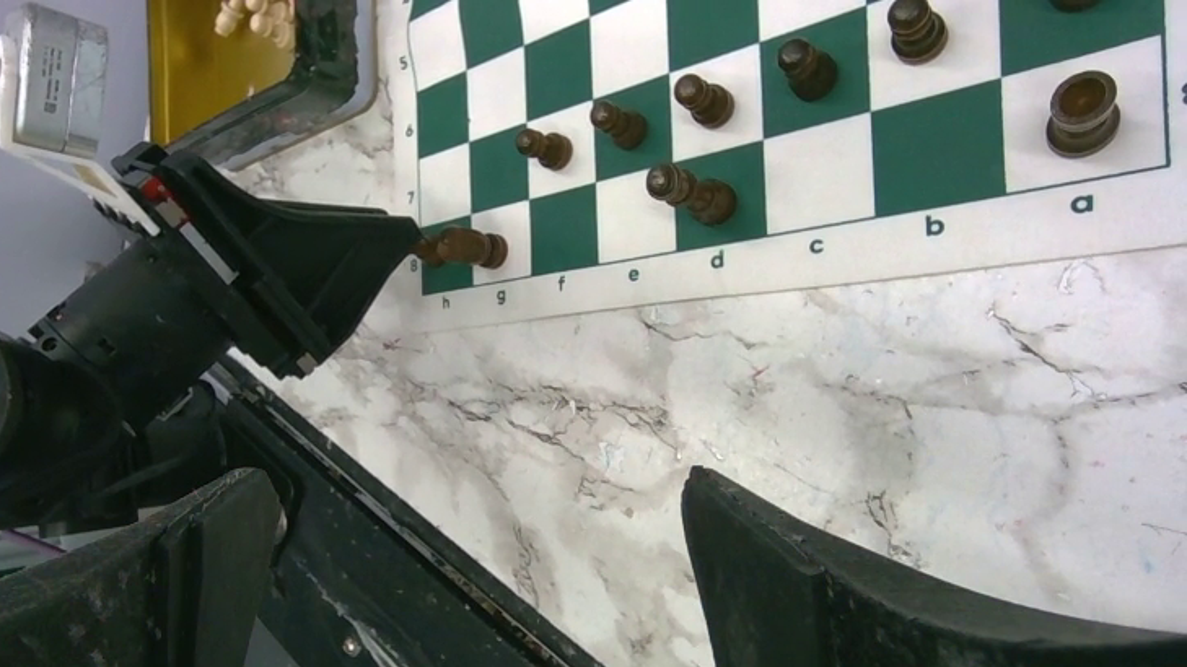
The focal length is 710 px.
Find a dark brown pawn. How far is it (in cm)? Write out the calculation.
Position in the image: (619, 122)
Endpoints: (591, 111), (644, 138)
Apparent size = √((644 - 591)² + (138 - 111)²) = 59 px
Physical size ≈ 2.6 cm
Distance from the camera = focal length · physical size / apparent size = 710 · 2.6 / 59 = 31.3 cm
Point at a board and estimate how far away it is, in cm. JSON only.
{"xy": [901, 179], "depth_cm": 23.6}
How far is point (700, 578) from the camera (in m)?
0.137
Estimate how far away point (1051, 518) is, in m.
0.213
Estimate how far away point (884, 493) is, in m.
0.243
